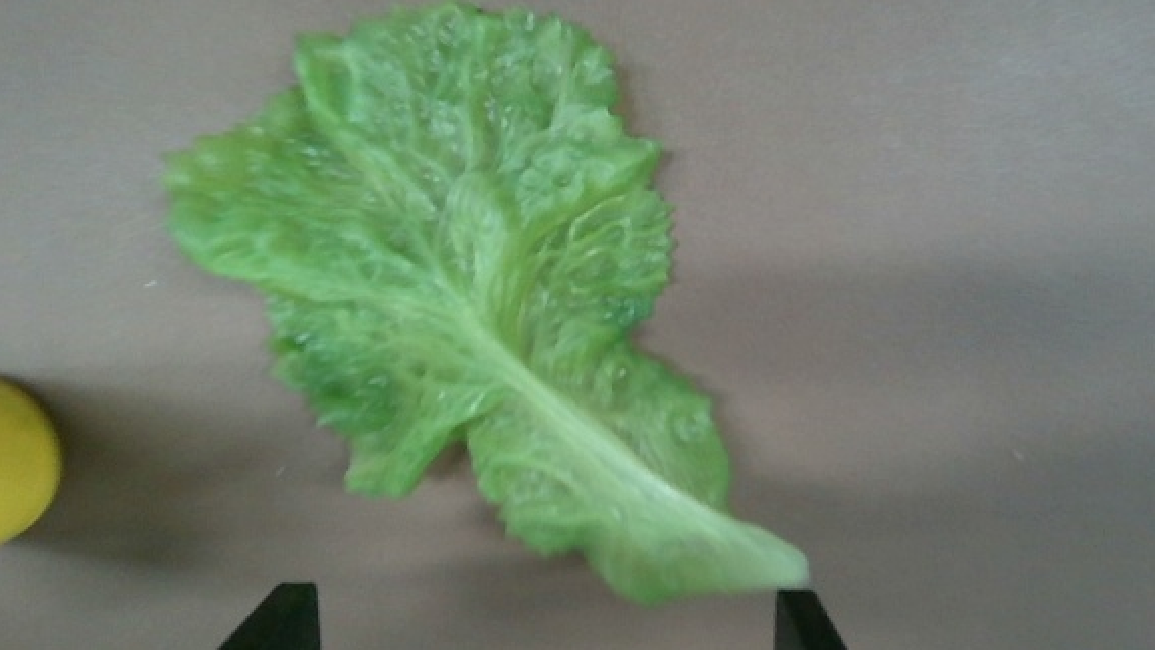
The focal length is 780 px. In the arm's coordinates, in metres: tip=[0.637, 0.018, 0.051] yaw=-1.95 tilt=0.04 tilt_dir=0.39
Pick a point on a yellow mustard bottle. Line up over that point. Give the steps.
Yellow mustard bottle: pixel (7, 441)
Spot straight below the gripper: (563, 552)
Offset right in the image ≈ -0.141 m
Offset up in the image ≈ 0.029 m
Image right, in the arm's axes = (cos(yaw), sin(yaw)) = (cos(-1.95), sin(-1.95)) = (-0.370, -0.929)
Image up, in the arm's axes = (-sin(yaw), cos(yaw)) = (0.929, -0.370)
Move = offset right × image right + offset up × image up = -0.141 × (-0.370, -0.929) + 0.029 × (0.929, -0.370) = (0.079, 0.120) m
Target = tip + move = (0.637, 0.018) + (0.079, 0.120) = (0.716, 0.138) m
Length of the move = √(0.079² + 0.120²) = 0.144 m
Lined up before moving (within 0.02 m)? 0.144 ≥ 0.02, so no
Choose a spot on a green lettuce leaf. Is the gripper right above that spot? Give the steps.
Green lettuce leaf: pixel (441, 210)
Spot straight below the gripper: (563, 552)
Offset right in the image ≈ -0.029 m
Offset up in the image ≈ 0.085 m
Image right, in the arm's axes = (cos(yaw), sin(yaw)) = (cos(-1.95), sin(-1.95)) = (-0.370, -0.929)
Image up, in the arm's axes = (-sin(yaw), cos(yaw)) = (0.929, -0.370)
Move = offset right × image right + offset up × image up = -0.029 × (-0.370, -0.929) + 0.085 × (0.929, -0.370) = (0.090, -0.005) m
Target = tip + move = (0.637, 0.018) + (0.090, -0.005) = (0.727, 0.013) m
Length of the move = √(0.090² + (-0.005)²) = 0.090 m
Lined up (within 0.02 m)? 0.090 ≥ 0.02, so no
